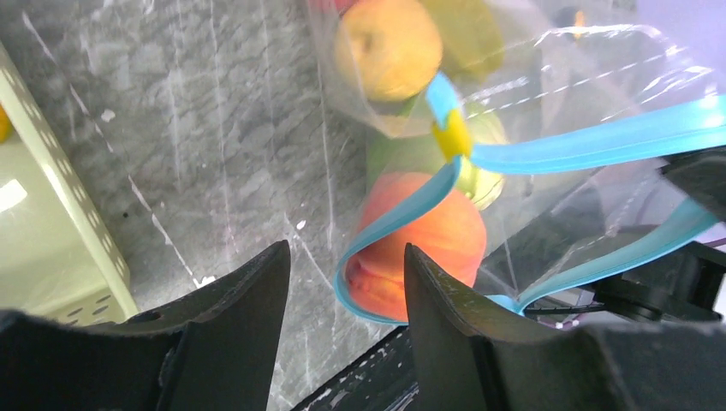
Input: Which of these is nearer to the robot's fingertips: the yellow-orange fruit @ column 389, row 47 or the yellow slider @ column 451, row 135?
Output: yellow slider
